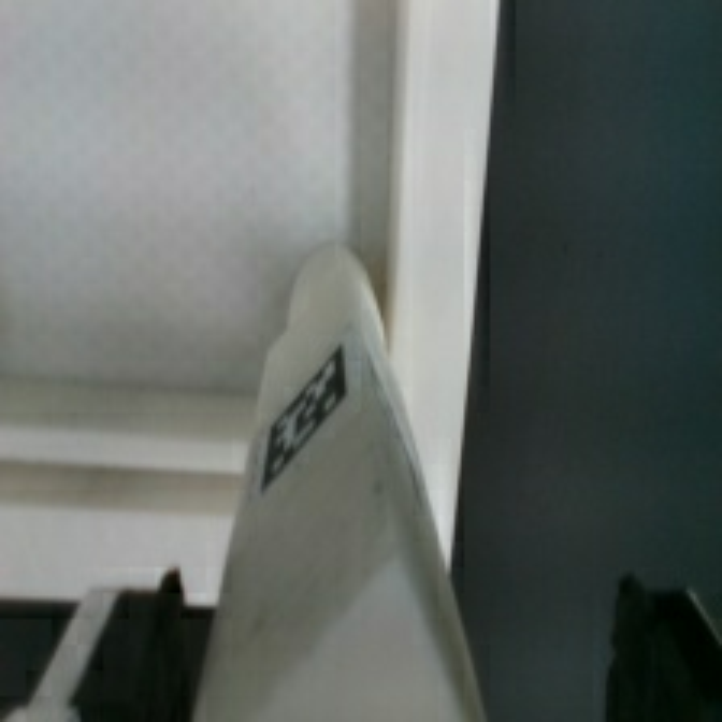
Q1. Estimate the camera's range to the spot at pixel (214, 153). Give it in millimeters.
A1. Its depth is about 182mm.

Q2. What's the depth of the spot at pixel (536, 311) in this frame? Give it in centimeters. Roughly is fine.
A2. Roughly 20cm from the viewpoint.

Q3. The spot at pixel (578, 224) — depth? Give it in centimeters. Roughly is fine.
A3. 20cm, roughly.

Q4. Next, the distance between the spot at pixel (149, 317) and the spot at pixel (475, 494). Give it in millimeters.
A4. Approximately 136mm.

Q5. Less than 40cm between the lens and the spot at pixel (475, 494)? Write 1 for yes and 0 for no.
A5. 1

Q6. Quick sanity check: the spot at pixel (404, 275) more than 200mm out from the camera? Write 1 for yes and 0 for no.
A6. 0

